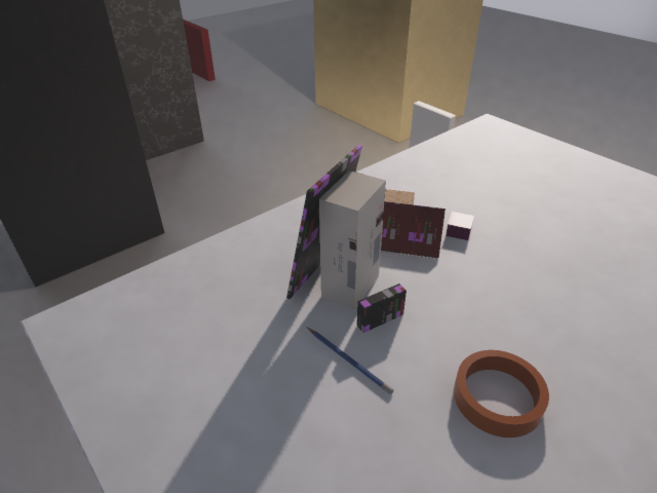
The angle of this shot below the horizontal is 38°.
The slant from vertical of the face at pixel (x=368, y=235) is 0°.
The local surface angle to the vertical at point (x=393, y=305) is 0°.
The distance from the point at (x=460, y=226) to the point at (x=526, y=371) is 27 centimeters.
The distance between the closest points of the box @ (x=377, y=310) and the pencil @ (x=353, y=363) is 4 centimeters.
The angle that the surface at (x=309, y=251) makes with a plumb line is 12°.
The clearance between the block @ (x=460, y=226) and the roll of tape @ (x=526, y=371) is 24 centimeters.
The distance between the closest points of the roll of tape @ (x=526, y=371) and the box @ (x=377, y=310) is 11 centimeters.
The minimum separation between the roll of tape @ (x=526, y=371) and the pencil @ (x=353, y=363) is 7 centimeters.
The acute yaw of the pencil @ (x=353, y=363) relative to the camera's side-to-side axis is 45°.
